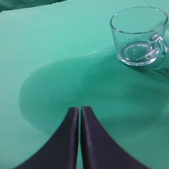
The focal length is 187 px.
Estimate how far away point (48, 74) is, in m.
0.37
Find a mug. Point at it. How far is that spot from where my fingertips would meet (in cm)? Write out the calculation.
Where the fingertips would meet: at (80, 126), depth ≈ 12.0 cm
Mug: at (138, 35), depth ≈ 28.9 cm
Forward = object depth - fingertip depth = 28.9 - 12.0 = 16.9 cm
Right of the fingertips ≈ 9.2 cm
Down from the fingertips ≈ -9.0 cm
Straight-line distance = sqrt(forward^2 + right^2 + down^2) = sqrt(16.9^2 + 9.2^2 + (-9.0)^2) = 21.2 cm
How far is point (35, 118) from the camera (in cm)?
29.8
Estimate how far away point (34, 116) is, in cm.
30.2
